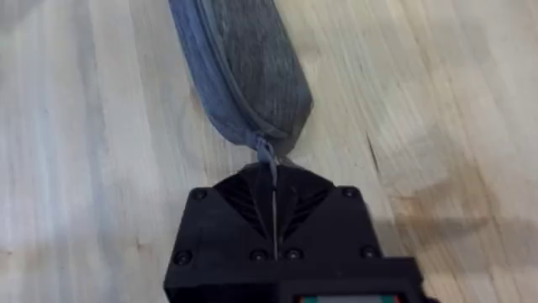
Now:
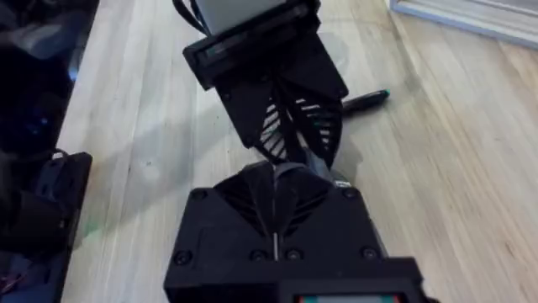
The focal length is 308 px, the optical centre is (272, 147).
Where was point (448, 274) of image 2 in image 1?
out of view
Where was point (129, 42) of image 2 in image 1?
out of view
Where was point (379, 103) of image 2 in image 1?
out of view
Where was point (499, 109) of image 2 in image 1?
out of view
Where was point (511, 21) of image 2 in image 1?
out of view
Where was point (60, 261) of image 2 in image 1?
out of view
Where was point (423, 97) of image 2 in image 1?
out of view
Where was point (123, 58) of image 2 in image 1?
out of view
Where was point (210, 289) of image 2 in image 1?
on the gripper
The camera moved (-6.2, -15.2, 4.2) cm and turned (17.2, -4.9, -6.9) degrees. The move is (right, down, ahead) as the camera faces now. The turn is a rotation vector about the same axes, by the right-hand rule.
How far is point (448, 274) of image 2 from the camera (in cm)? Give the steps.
Match in image 1: out of view, so can't triangulate
Estimated depth ≈ 24.9 cm
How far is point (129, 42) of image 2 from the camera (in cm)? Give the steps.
Match in image 1: out of view, so can't triangulate
Estimated depth ≈ 52.6 cm
